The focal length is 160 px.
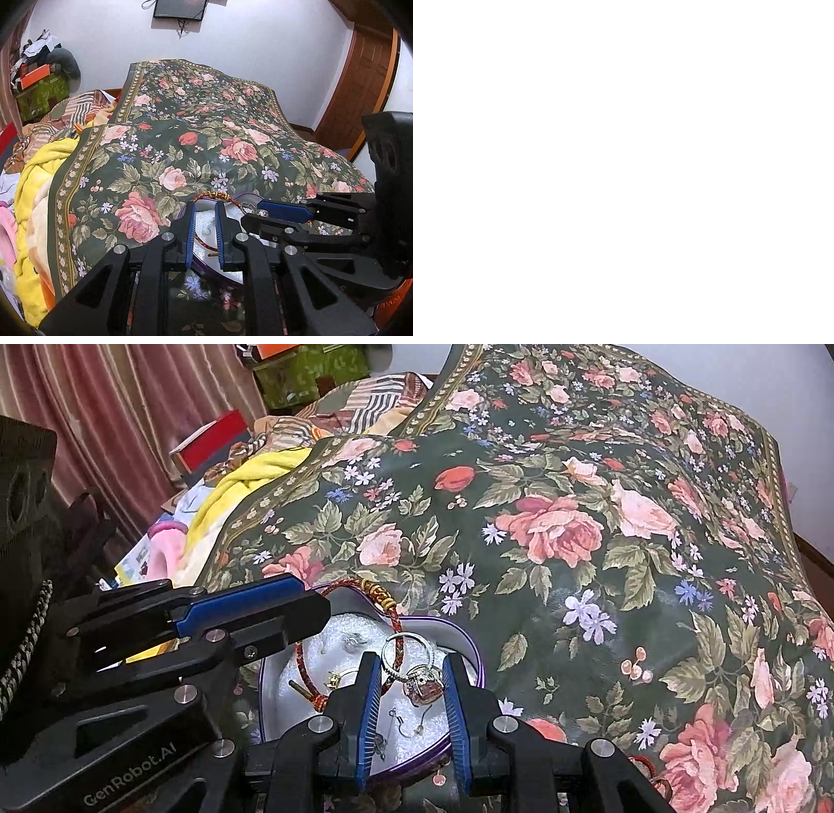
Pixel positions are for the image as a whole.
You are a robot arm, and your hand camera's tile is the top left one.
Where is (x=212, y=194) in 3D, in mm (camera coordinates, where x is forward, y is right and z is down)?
(150, 5, 27)

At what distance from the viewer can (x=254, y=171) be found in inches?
8.25

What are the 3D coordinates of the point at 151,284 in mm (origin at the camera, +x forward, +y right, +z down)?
(47, -22, 46)

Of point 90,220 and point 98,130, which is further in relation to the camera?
point 98,130

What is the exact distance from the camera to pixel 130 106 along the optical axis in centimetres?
40.0

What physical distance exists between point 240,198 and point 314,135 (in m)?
2.420

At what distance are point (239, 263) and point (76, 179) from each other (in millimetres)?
219

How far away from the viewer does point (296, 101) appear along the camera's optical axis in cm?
164.3

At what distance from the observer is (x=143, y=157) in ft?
0.693

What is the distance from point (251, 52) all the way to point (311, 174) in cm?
146.2

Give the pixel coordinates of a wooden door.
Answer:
(362,82)

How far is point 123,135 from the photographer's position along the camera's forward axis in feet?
0.738

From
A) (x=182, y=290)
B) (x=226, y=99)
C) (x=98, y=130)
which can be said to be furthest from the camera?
(x=226, y=99)

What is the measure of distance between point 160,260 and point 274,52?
1773mm

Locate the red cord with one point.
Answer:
[204,244]

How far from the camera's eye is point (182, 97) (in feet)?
1.751

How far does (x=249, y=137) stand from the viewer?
0.273m

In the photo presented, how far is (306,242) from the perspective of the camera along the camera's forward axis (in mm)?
76

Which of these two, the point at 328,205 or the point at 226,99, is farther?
the point at 226,99
